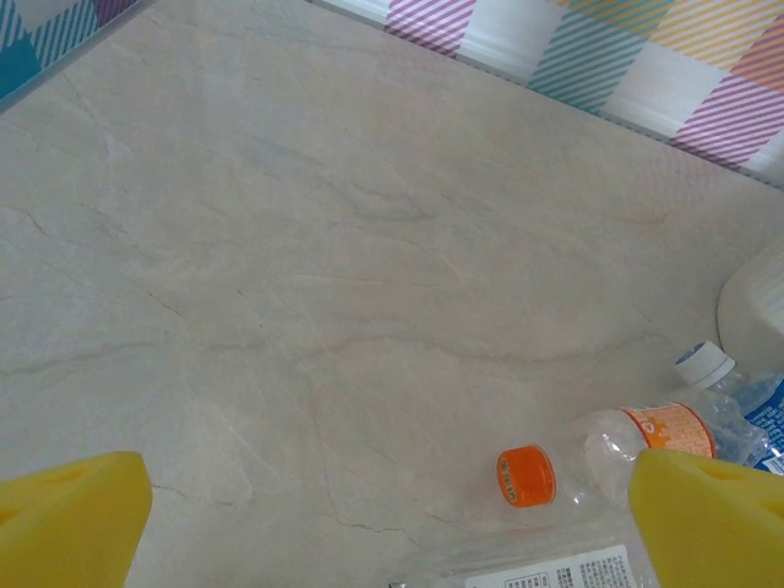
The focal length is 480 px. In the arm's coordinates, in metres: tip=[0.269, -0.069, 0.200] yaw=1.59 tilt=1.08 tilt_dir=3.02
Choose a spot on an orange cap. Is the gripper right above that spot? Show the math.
Orange cap: at (527, 475)
Spot straight below the gripper: (294, 570)
Gap right in the image ~ 0.112 m
Gap up in the image ~ 0.042 m
Image right, in the arm's axes = (cos(yaw), sin(yaw)) = (cos(1.59), sin(1.59)) = (-0.019, 1.000)
Image up, in the arm's axes = (-sin(yaw), cos(yaw)) = (-1.000, -0.019)
Move = gap right * image right + gap up * image up = 0.112 * (-0.019, 1.000) + 0.042 * (-1.000, -0.019) = (-0.044, 0.111) m
Goal = tip + move = (0.269, -0.069) + (-0.044, 0.111) = (0.225, 0.042) m
Distance to move = sqrt((-0.044)**2 + 0.111**2) = 0.119 m
Lined up (within 0.02 m)? 0.119 >= 0.02, so no
